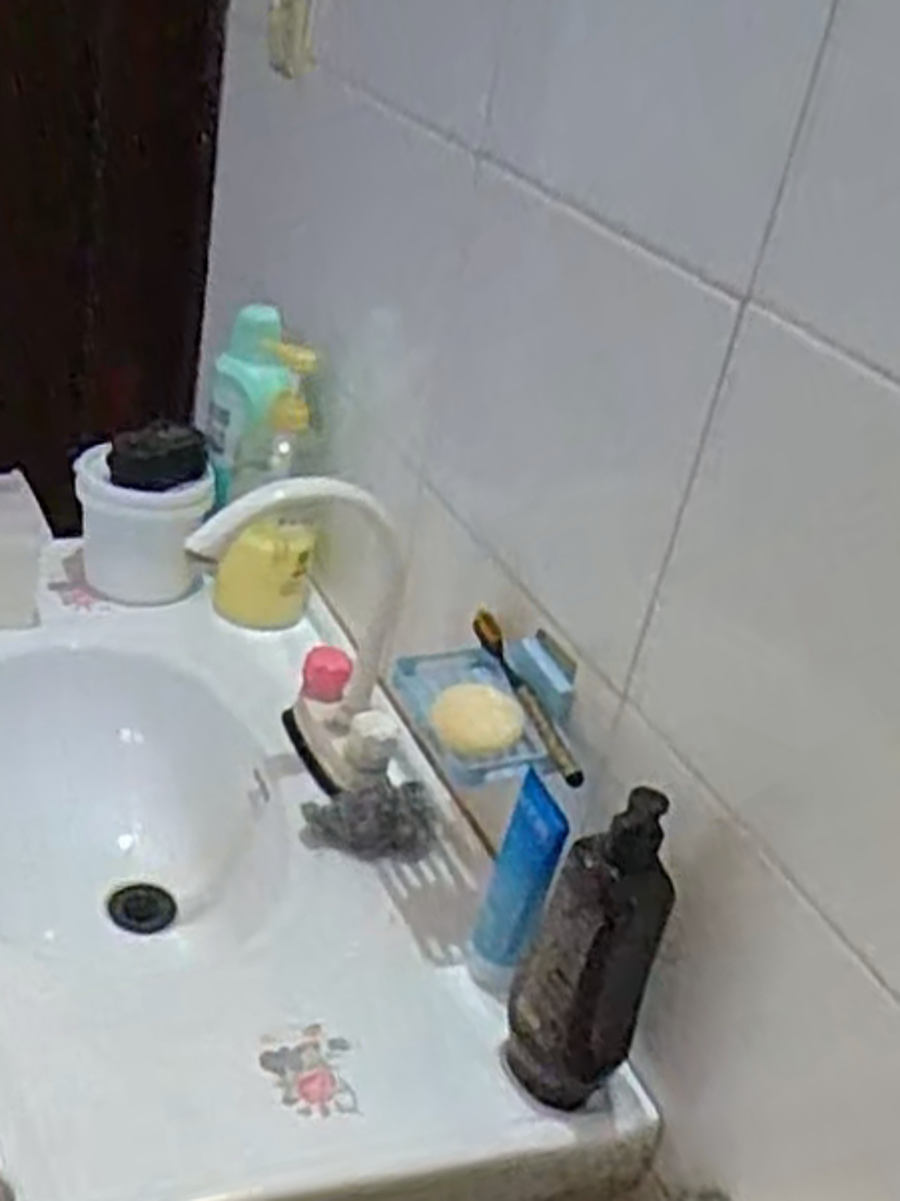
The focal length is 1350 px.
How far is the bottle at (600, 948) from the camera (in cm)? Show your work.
Endpoints: (641, 786), (544, 1106)
True span: about 19.7 cm
Span in the image = sqrt((641 - 544)^2 + (1106 - 786)^2) = 334 px
Distance = focal length * true span / span in the image = 1350 * 19.7 / 334 = 79.6 cm
